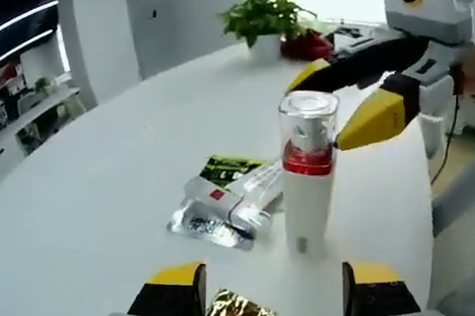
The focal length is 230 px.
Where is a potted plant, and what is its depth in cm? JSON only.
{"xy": [267, 14], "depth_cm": 75.7}
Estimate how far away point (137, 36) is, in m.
2.50
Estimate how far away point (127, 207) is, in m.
0.31
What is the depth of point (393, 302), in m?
0.07
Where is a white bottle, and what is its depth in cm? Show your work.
Position in the image: (306, 192)
Endpoints: (283, 173), (332, 175)
Size in pixels = √((332 − 283)² + (175 − 173)²) = 49 px
True size ≈ 3.6 cm
Distance from the camera = focal length × true size ÷ size in pixels = 230 × 3.6 ÷ 49 = 16.9 cm
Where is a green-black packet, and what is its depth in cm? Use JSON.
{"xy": [229, 165], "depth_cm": 36.6}
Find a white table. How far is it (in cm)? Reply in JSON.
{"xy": [90, 213], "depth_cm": 30.6}
